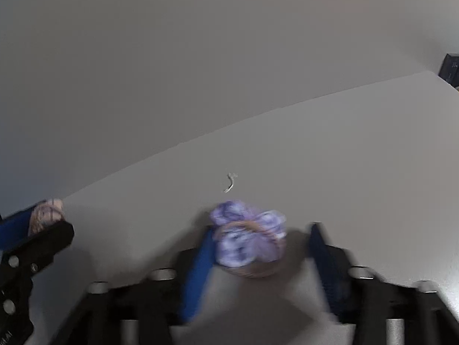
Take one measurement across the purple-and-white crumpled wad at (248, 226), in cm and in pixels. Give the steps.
Actual size ≈ 3.2 cm
Edge pixels: (246, 204), (253, 264)
Size in the image = sqrt((253 - 246)^2 + (264 - 204)^2) = 60 px
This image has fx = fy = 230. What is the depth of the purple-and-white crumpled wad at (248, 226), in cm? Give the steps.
Depth = focal length * actual size / size in the image = 230 * 3.2 / 60 = 12.3 cm
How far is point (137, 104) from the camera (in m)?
0.140
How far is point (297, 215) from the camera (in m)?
0.139
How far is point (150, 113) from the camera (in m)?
0.151
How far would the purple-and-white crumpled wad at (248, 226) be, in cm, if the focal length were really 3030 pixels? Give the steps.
Depth = focal length * actual size / size in the image = 3030 * 3.2 / 60 = 161.6 cm
